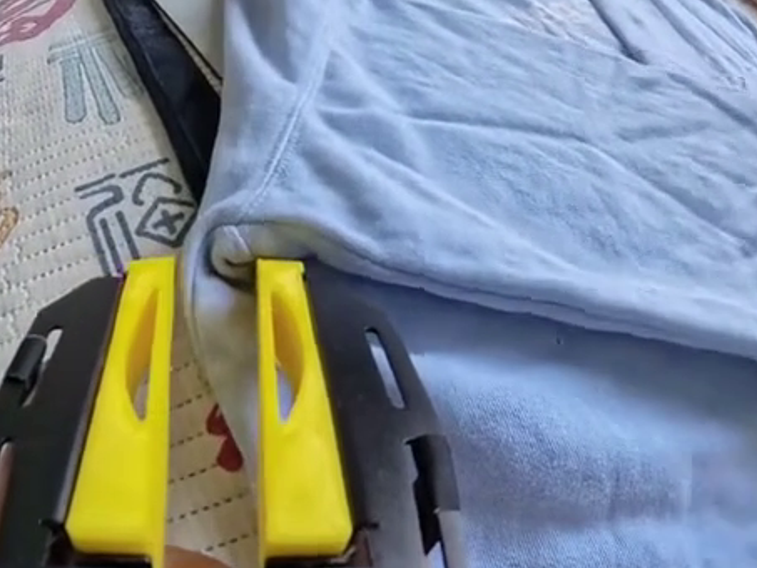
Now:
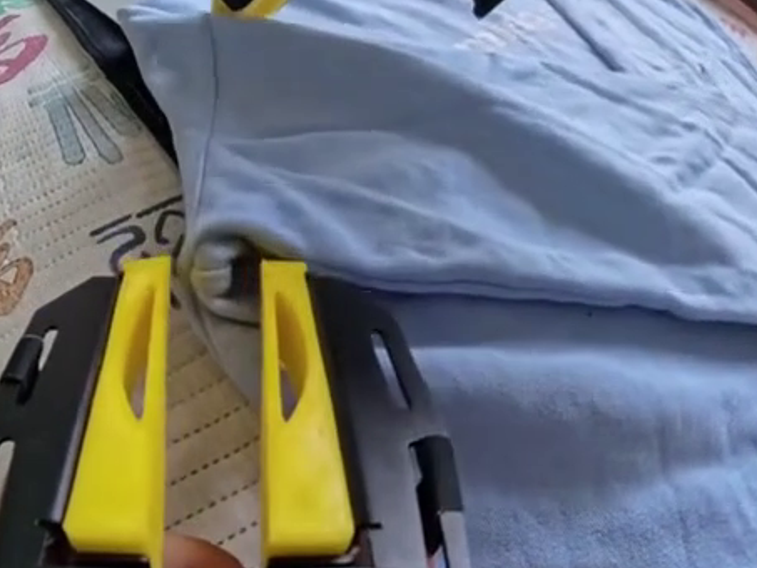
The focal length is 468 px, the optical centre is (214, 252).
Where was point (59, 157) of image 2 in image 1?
[62, 114]
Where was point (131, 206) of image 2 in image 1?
[117, 166]
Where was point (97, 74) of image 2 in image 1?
[114, 35]
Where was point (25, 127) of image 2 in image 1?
[39, 83]
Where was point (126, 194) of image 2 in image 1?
[115, 154]
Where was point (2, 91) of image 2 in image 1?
[26, 46]
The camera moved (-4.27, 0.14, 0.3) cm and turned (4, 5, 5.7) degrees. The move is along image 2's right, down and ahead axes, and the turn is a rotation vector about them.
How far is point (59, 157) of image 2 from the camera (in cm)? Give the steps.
Same point in image 1: (62, 114)
Lens distortion: too large to triangulate
Depth by eye ≈ 35.8 cm
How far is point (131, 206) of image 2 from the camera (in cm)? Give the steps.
Same point in image 1: (117, 166)
Lens distortion: small
Corrected for the turn = (117, 166) rotated by (-4, -5, -5.7) degrees = (68, 210)
Parallax in x = 68 - 131 = -63 px
Pixels from centre = 68 - 214 = -146 px
Depth = (focal length * move right - pixels from centre * move ahead) / parallax = (468 * (-4.27) - (-146) * 0.3) / (-63) = (-1998.36 - (-43.8)) / (-63) = -1954.56 / (-63) = 31.0 cm
